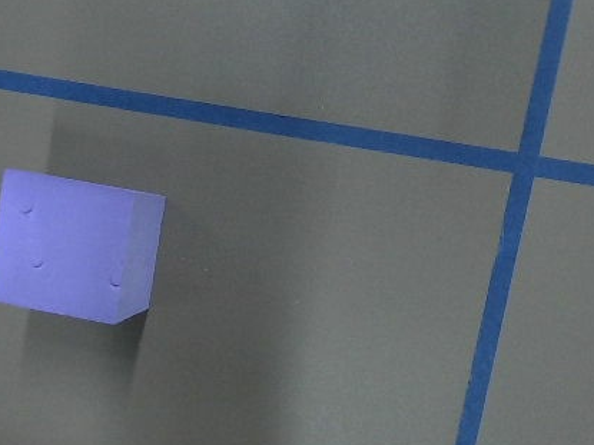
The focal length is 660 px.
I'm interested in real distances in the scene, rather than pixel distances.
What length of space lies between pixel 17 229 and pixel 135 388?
11.1cm

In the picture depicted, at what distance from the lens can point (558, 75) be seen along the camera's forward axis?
13.32 inches

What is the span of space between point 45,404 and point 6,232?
0.113 meters

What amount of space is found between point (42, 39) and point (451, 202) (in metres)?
0.229

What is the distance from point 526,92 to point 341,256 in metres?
0.120

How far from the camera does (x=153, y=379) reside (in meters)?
0.345

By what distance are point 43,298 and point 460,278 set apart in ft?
0.664

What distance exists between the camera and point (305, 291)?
1.122ft

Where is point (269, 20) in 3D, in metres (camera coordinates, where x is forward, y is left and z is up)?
(0.343, 0.014, 0.102)

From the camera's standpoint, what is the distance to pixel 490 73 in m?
0.339

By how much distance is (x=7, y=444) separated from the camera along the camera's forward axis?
1.139 ft

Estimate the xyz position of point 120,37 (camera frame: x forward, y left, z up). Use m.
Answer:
(0.345, 0.092, 0.097)

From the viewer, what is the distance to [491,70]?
339 millimetres

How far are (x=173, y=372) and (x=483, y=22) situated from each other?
23.6 cm

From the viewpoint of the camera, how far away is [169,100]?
0.345 m

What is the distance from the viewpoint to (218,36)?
344 millimetres

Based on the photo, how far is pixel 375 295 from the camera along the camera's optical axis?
0.341m

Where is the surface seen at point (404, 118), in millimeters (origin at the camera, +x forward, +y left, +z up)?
(341, -53, 52)
